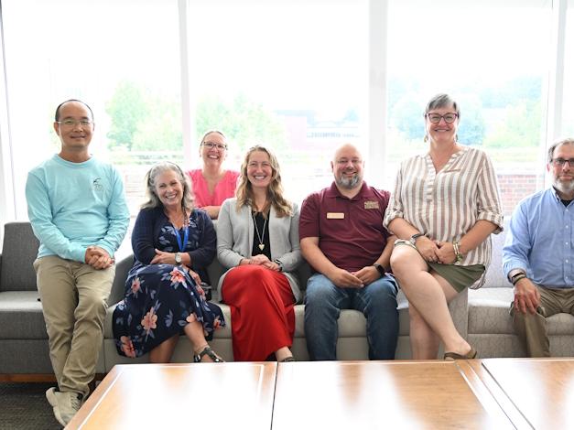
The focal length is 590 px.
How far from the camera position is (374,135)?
171 inches

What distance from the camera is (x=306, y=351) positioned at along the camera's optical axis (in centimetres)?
296

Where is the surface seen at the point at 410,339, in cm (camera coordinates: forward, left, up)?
(289, -61, -62)

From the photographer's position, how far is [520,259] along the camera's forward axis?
3.03 m

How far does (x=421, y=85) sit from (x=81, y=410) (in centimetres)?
341

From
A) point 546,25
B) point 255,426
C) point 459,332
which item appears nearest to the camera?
point 255,426

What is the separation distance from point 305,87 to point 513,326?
2380mm

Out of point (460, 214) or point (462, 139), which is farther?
point (462, 139)

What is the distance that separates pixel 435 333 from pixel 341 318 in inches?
18.2

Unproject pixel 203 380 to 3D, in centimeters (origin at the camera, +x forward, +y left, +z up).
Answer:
(196, 27, -54)

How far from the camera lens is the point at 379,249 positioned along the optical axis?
3.26m

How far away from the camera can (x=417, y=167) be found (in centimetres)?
314

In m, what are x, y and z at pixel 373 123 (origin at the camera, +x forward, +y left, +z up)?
(4.32, -0.64, 0.68)

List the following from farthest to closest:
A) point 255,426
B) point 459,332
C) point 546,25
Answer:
point 546,25, point 459,332, point 255,426

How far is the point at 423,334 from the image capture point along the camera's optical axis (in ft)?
9.15

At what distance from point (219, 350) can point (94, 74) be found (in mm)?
2558

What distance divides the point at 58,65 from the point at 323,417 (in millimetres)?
3802

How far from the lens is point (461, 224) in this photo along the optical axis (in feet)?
9.82

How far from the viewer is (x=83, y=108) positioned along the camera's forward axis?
320 centimetres

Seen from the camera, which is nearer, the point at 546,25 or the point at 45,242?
the point at 45,242

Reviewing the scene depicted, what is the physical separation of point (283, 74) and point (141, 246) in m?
1.88

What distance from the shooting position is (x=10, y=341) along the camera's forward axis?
3.05m

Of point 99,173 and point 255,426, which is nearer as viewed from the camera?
point 255,426
